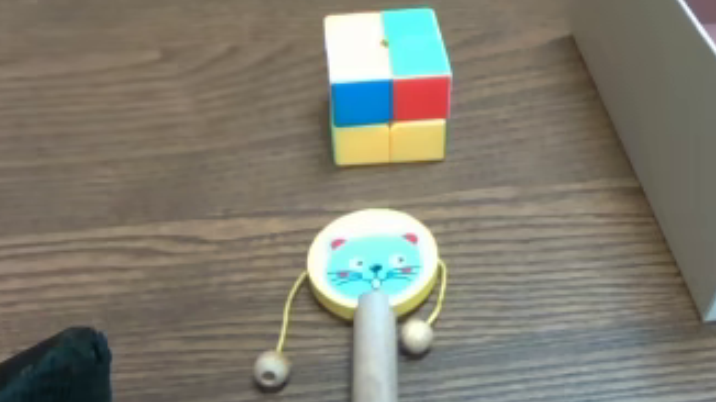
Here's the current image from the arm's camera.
Is the gripper's aim off the cube located at x=387, y=58 by no more than 3 cm? No.
Is the yellow cat-face rattle to the gripper's left or to its right? left
distance from camera to the cube located at x=387, y=58 in centimetres? 29.8
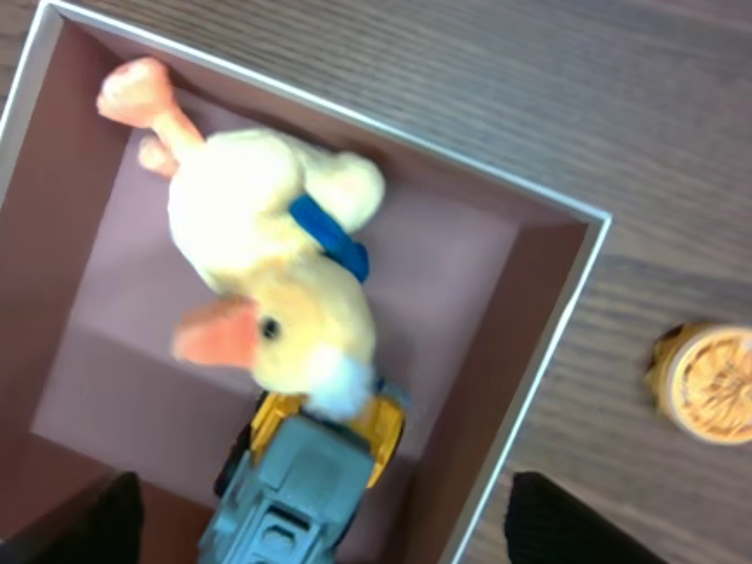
Is the yellow disc toy located at x=725, y=371 to the gripper's left or to its right? right
distance from camera to the yellow disc toy located at x=725, y=371 in centimetres? 23.7
